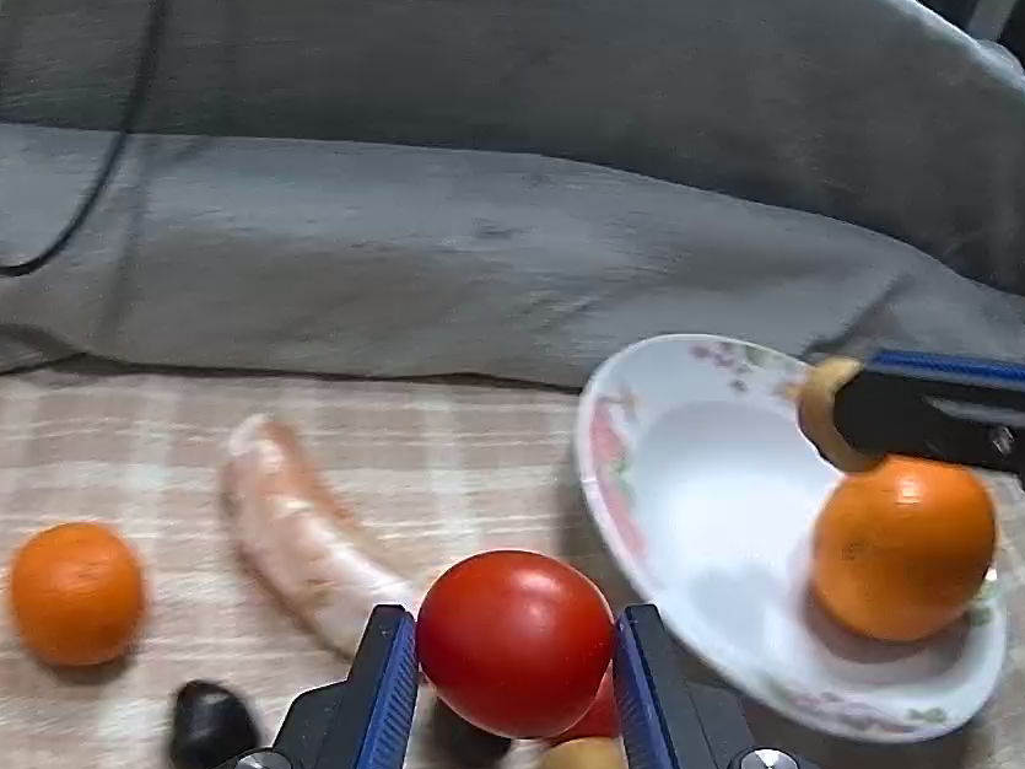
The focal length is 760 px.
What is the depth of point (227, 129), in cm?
24.0
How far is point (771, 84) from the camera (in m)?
0.287
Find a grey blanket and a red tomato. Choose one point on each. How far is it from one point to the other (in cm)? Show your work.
Grey blanket: at (268, 227), depth ≈ 22.1 cm
Red tomato: at (513, 633), depth ≈ 11.1 cm
Gap across the image ≈ 12.2 cm
Depth gap = 22.1 - 11.1 = 11.0 cm
Distance = √(gap across the image² + depth gap²) = √(12.2² + 11.0²) = 16.4 cm
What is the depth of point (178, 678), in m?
0.168
